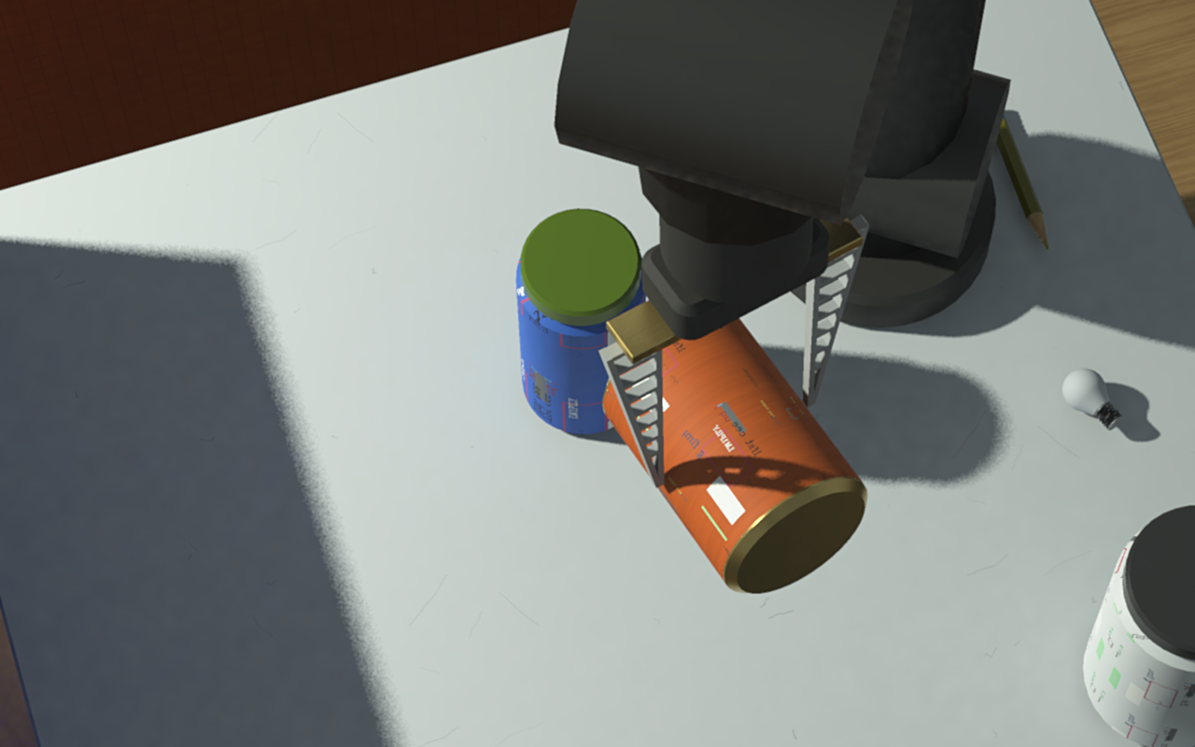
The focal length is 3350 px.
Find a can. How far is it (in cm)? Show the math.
Pixel: (748, 463)
Opposite edges: (672, 507), (808, 410)
Size in the image = √((808 - 672)² + (507 - 410)²) = 167 px
Physical size ≈ 7.3 cm
Distance from the camera = focal length × physical size / size in the image = 3350 × 7.3 / 167 = 146.4 cm
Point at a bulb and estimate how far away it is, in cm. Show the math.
Pixel: (1090, 397)
Opposite edges: (1069, 375), (1118, 423)
Size in the image = √((1118 - 1069)² + (423 - 375)²) = 69 px
Physical size ≈ 3.8 cm
Distance from the camera = focal length × physical size / size in the image = 3350 × 3.8 / 69 = 184.5 cm
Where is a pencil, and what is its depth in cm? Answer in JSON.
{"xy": [1020, 181], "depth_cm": 192.2}
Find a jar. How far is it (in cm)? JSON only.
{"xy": [572, 312], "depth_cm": 173.0}
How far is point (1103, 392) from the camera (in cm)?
185.5
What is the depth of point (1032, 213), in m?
1.913
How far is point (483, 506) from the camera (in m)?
1.849
